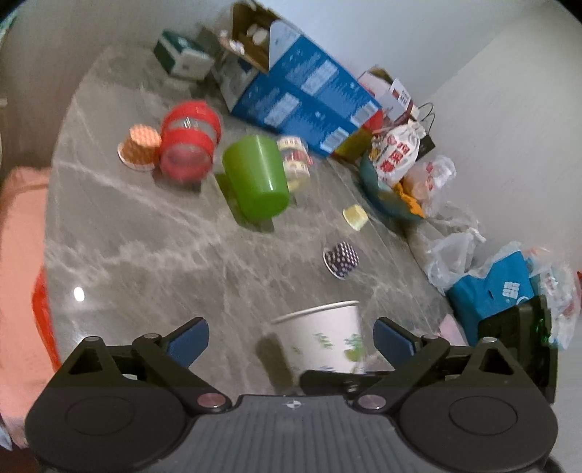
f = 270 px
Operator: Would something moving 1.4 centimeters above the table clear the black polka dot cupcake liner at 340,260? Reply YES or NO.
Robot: NO
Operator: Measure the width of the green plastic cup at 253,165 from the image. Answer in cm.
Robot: 5.9
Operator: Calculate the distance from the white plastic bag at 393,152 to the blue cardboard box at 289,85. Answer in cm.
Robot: 29.5
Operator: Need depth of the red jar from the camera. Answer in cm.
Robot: 22.5
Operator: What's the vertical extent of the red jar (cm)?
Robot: 6.6
